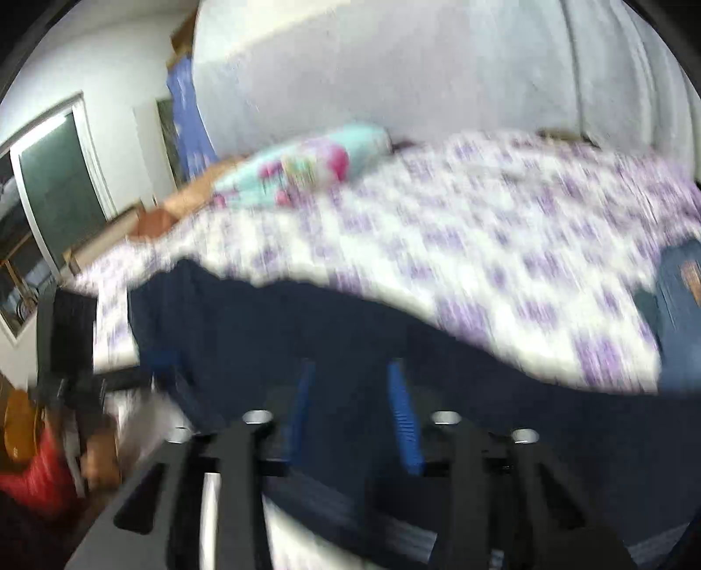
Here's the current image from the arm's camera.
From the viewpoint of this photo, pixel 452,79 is 0.514 m away.
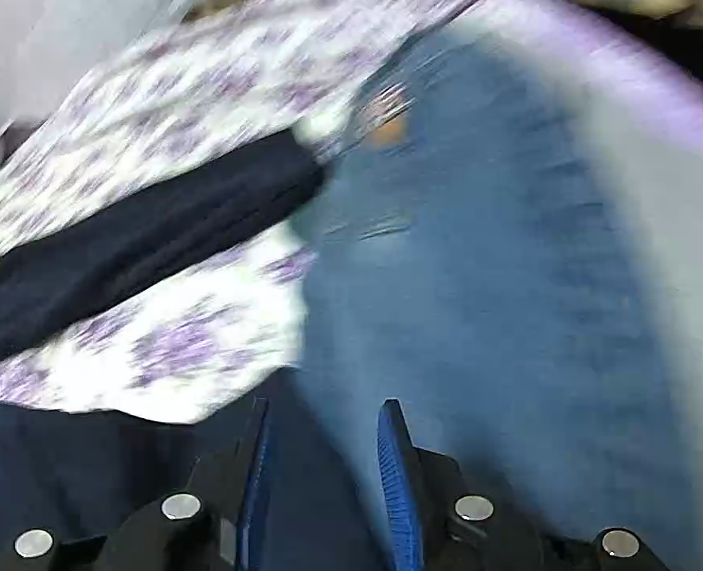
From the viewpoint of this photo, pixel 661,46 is 0.351 m away.
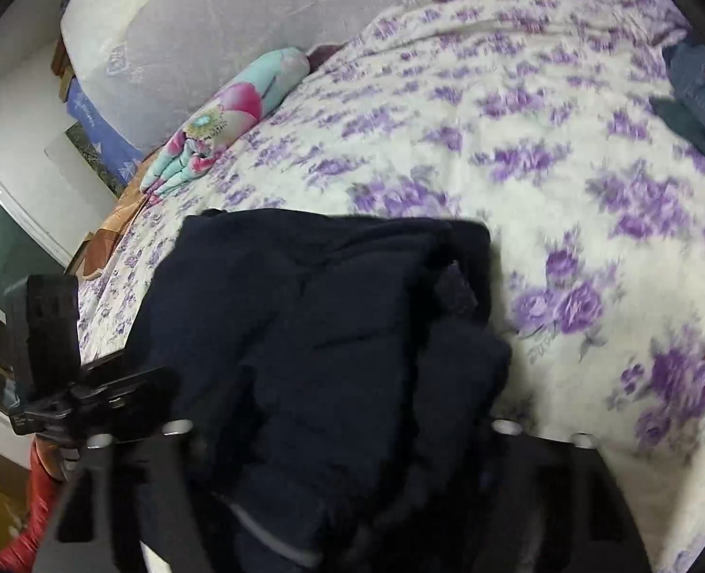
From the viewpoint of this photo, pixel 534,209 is 0.128 m away.
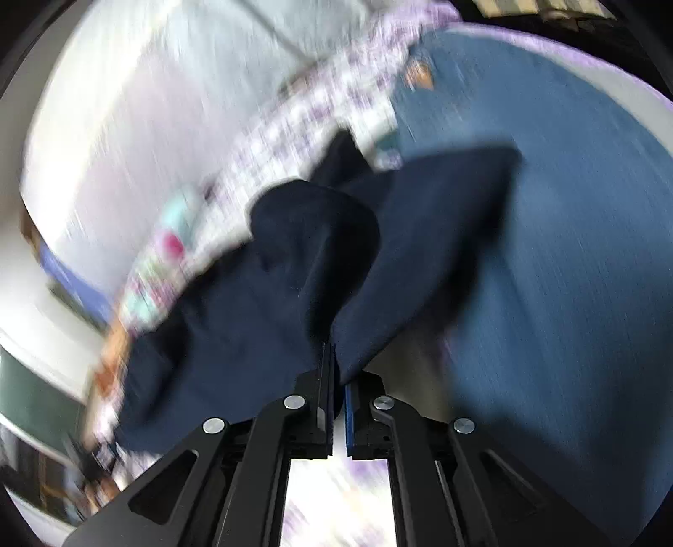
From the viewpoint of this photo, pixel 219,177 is 0.771 m away.
